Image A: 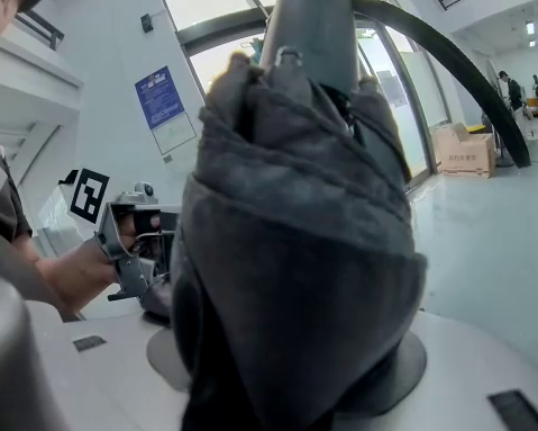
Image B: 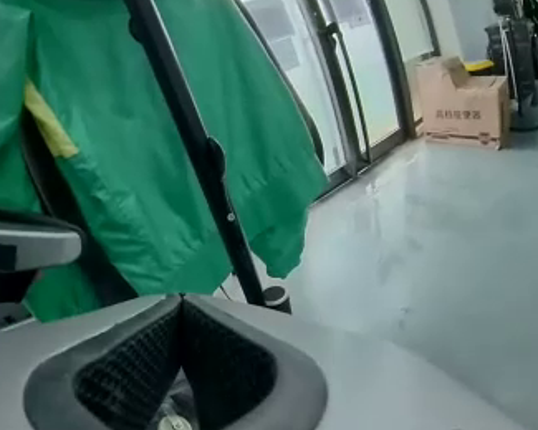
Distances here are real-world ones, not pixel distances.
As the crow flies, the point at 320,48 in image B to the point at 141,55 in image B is 189.0 cm.
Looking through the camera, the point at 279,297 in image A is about 6.5 cm away.
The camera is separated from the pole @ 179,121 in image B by 20.0 cm.
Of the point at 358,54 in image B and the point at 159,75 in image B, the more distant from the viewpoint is the point at 358,54 in image B.
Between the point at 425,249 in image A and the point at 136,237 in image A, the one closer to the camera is the point at 136,237 in image A.
